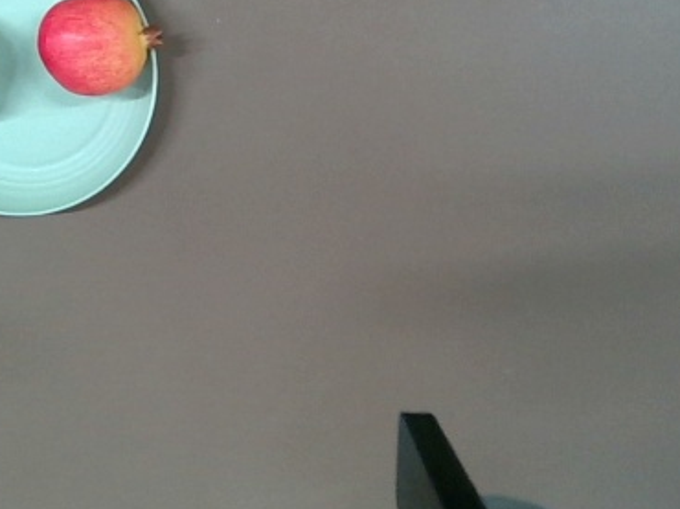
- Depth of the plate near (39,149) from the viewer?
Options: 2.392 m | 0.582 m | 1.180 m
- 0.582 m
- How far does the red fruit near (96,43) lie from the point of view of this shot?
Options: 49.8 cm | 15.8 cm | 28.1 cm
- 49.8 cm
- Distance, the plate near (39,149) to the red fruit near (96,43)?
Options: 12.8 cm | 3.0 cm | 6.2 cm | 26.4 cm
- 12.8 cm
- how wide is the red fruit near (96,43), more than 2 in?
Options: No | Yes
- Yes
